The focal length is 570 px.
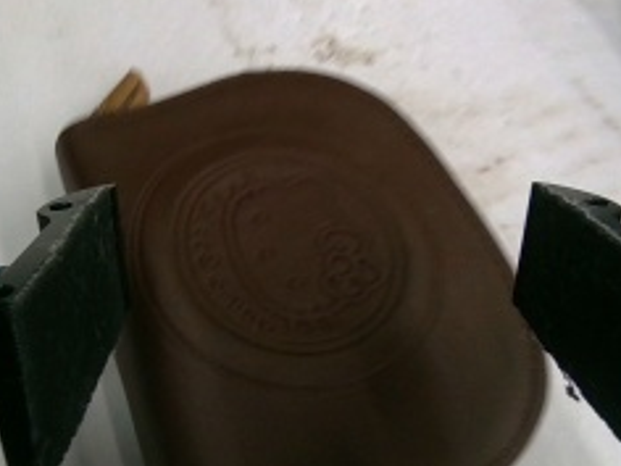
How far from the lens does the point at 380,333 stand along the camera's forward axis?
118 millimetres

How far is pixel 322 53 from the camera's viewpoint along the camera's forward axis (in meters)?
0.194

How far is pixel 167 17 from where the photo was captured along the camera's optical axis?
0.187m

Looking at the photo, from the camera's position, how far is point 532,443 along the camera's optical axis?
13.6 cm

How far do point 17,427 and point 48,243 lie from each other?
25 mm

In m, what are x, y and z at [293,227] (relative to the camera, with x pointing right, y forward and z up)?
(-0.004, 0.128, 0.001)

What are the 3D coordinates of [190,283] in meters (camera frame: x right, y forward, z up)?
(-0.025, 0.116, -0.010)

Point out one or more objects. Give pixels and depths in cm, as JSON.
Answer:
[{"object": "pouch", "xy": [311, 319], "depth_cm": 11.5}]

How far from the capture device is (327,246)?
0.415ft

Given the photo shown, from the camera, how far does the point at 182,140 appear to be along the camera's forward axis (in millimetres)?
143

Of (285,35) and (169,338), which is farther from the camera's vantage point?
(285,35)

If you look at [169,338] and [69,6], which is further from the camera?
[69,6]

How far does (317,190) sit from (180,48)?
7.9 cm

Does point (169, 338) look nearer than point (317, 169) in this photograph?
Yes

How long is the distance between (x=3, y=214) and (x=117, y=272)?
2.22 inches

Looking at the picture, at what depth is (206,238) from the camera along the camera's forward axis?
12.3cm

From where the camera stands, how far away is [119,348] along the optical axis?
0.111 metres

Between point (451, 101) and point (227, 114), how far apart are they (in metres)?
0.084
